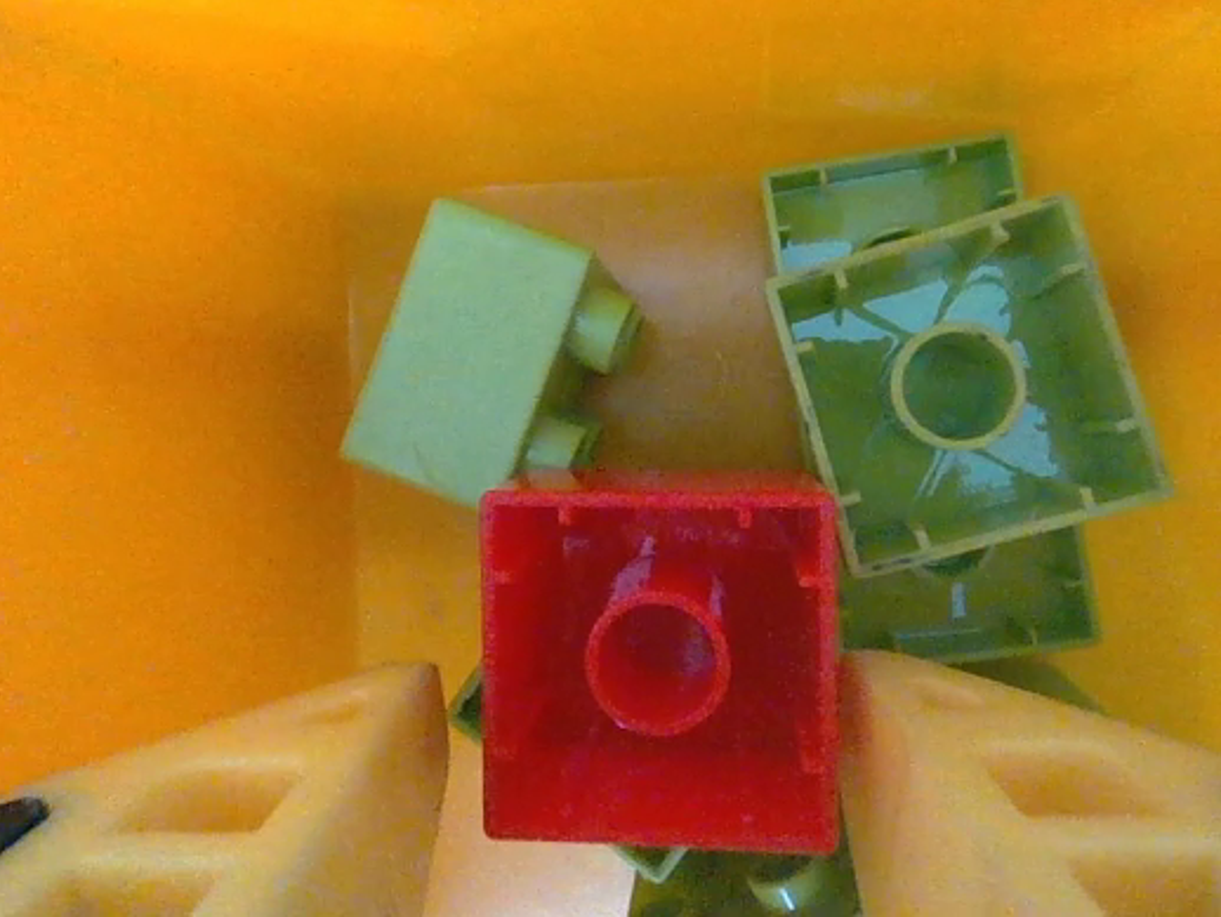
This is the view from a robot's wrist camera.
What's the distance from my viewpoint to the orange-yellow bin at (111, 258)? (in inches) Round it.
It's about 3 inches away.
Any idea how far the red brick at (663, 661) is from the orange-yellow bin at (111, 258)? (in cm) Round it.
Somewhere around 7 centimetres.
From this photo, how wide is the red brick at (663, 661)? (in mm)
roughly 32 millimetres
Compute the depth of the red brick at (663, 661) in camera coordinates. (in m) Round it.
Close to 0.09 metres.
